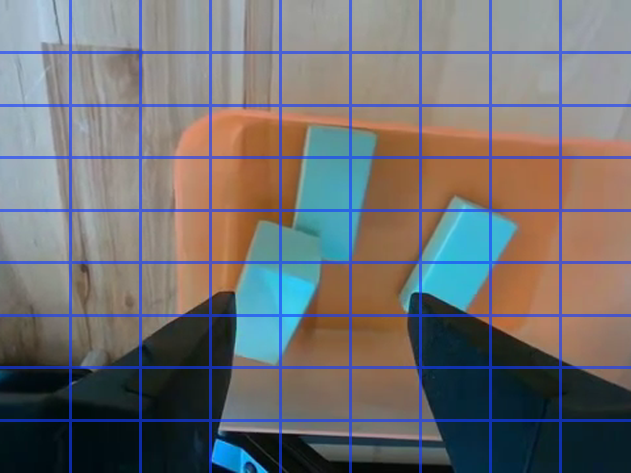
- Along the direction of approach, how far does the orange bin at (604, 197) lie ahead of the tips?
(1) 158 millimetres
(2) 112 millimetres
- 2
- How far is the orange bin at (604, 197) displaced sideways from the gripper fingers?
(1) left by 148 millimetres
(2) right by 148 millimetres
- 2
